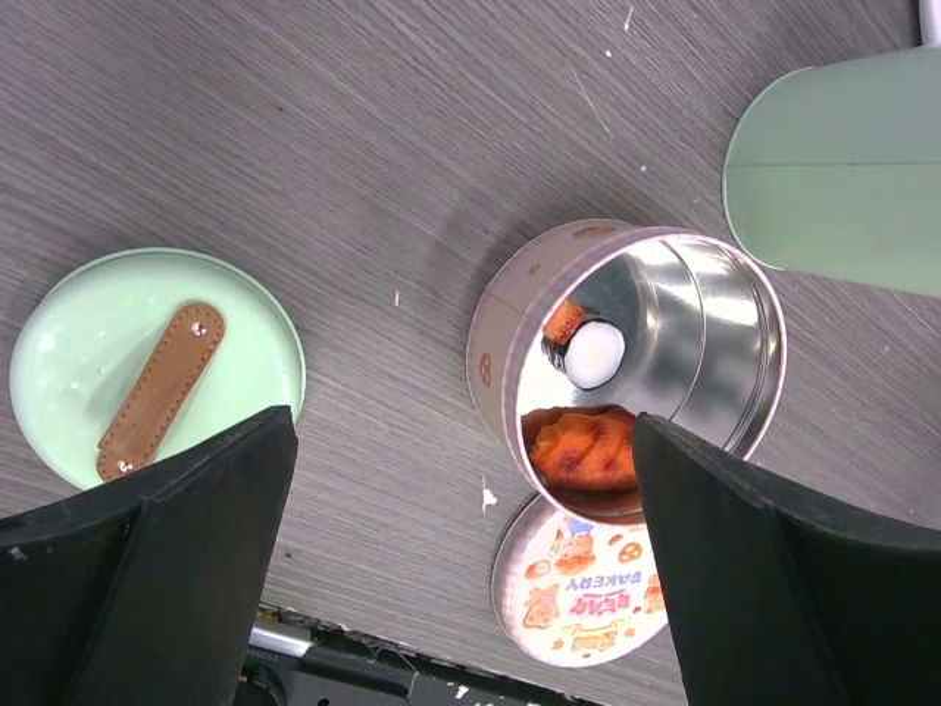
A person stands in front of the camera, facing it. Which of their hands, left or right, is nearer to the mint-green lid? Right.
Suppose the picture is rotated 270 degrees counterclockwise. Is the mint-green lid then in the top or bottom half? Top.
